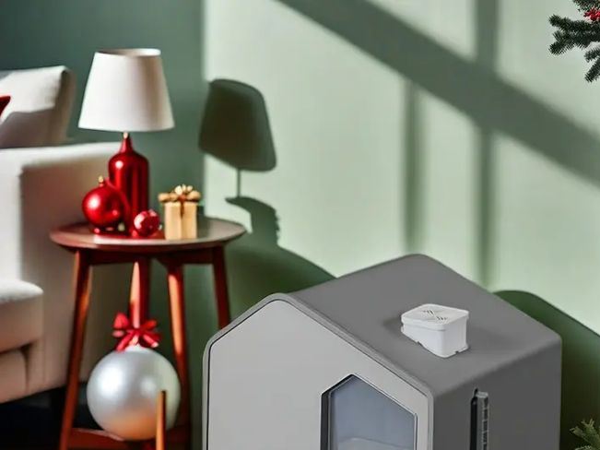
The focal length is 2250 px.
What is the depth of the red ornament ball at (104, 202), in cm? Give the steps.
Endpoints: (103, 177), (103, 233)
Physical span ≈ 13.0 cm
Apparent span = 233 − 177 = 56 px
Distance from the camera = focal length × physical span ÷ apparent span = 2250 × 13.0 ÷ 56 = 522.3 cm
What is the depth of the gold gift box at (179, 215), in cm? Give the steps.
Endpoints: (179, 185), (178, 239)
Physical span ≈ 12.9 cm
Apparent span = √((179 − 178)² + (239 − 185)²) = 54 px
Distance from the camera = focal length × physical span ÷ apparent span = 2250 × 12.9 ÷ 54 = 537.5 cm
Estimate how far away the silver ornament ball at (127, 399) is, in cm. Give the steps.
Endpoints: (135, 345), (135, 441)
Physical span ≈ 22.3 cm
Apparent span = 441 − 345 = 96 px
Distance from the camera = focal length × physical span ÷ apparent span = 2250 × 22.3 ÷ 96 = 522.7 cm
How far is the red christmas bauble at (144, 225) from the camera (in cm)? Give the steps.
Endpoints: (132, 223), (161, 223)
Physical span ≈ 6.7 cm
Apparent span = 161 − 132 = 29 px
Distance from the camera = focal length × physical span ÷ apparent span = 2250 × 6.7 ÷ 29 = 519.8 cm
